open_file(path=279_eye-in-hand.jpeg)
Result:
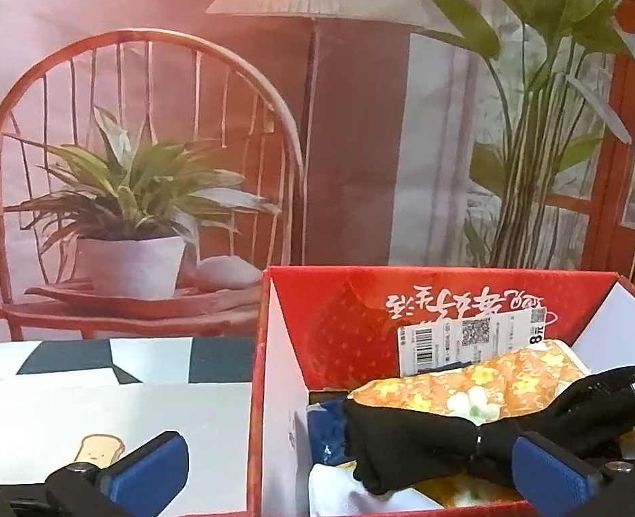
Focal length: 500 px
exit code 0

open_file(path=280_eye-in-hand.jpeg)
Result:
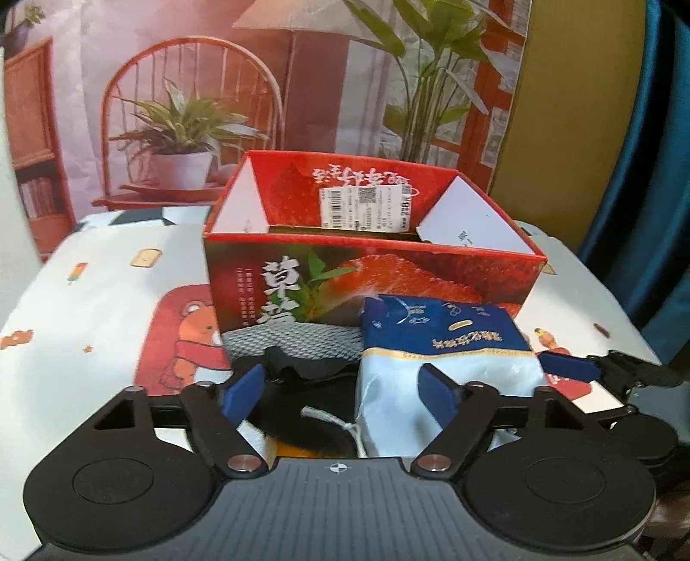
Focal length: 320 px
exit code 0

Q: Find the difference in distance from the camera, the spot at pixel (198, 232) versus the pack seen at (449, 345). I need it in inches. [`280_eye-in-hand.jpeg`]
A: 9.7 inches
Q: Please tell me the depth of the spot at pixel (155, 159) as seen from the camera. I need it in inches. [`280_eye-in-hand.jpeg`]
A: 22.7 inches
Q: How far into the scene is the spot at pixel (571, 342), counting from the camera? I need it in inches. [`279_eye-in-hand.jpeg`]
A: 16.2 inches
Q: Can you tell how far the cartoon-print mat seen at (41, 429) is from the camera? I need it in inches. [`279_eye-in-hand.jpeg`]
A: 15.0 inches
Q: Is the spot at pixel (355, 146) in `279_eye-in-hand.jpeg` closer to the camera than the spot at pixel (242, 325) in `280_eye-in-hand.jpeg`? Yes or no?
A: no
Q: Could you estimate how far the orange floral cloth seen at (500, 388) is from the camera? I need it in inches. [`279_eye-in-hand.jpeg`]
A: 12.7 inches
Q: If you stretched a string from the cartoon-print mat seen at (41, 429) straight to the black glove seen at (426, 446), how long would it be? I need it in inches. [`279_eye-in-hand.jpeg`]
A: 13.2 inches
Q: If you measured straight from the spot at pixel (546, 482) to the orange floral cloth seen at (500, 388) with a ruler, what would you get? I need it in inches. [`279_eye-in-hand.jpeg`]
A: 9.1 inches
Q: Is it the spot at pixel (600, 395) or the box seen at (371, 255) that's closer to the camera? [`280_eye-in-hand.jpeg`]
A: the box seen at (371, 255)
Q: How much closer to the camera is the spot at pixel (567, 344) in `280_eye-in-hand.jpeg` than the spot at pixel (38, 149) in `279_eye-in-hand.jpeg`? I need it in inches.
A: 7.4 inches
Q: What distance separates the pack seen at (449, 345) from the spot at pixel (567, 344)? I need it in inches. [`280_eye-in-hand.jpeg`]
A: 10.9 inches
